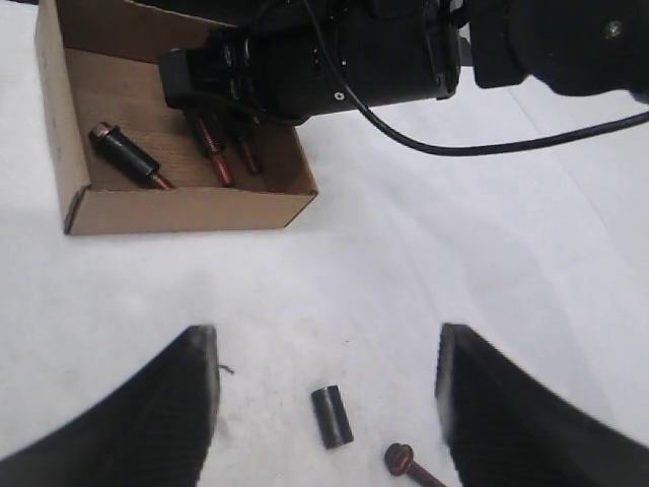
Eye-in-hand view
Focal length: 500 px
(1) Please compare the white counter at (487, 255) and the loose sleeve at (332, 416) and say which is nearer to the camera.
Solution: loose sleeve
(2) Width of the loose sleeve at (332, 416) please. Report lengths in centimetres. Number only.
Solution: 1.8
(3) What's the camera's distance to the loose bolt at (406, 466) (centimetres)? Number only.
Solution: 30.5
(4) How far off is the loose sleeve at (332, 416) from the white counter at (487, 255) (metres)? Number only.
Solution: 0.251
